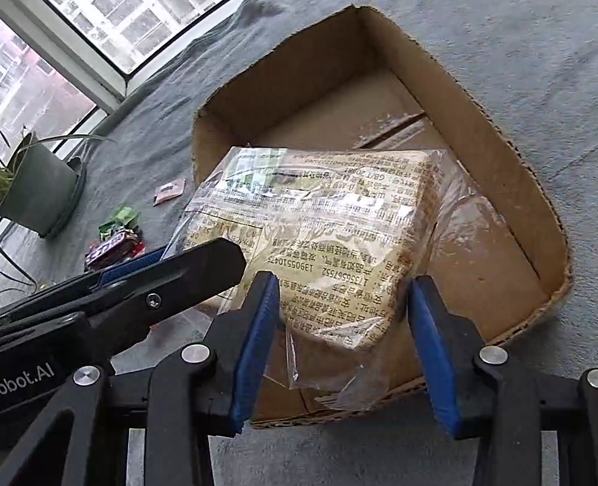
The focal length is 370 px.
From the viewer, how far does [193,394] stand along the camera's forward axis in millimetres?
73

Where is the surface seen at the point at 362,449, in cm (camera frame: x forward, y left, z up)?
(19.3, -3.3, -12.3)

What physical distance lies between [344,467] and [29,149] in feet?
1.85

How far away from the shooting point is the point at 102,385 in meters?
0.07

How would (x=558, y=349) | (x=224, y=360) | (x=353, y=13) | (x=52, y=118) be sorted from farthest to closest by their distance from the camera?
(x=52, y=118) → (x=353, y=13) → (x=558, y=349) → (x=224, y=360)

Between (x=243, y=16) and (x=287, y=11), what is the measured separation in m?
0.08

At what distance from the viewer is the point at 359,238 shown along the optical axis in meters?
0.12

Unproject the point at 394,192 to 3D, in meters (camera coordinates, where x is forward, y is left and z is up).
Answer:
(0.125, -0.033, 0.017)

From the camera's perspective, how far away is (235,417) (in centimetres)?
7.2

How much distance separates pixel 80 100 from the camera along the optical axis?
564 millimetres

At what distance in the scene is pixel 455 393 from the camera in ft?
0.23

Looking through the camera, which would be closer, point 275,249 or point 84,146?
point 275,249

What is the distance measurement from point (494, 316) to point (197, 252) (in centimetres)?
15.3

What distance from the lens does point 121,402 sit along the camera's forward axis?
71 mm

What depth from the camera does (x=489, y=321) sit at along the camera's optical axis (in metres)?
0.18

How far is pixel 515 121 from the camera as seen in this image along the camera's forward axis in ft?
0.70

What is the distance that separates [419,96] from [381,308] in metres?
0.20

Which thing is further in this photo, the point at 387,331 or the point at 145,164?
the point at 145,164

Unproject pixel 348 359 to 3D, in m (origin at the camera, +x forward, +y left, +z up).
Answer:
(0.112, -0.015, -0.037)

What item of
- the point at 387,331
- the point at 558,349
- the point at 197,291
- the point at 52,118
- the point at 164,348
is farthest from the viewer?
the point at 52,118

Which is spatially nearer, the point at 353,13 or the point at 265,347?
the point at 265,347

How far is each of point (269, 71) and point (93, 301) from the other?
247mm

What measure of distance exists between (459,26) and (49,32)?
1.853ft
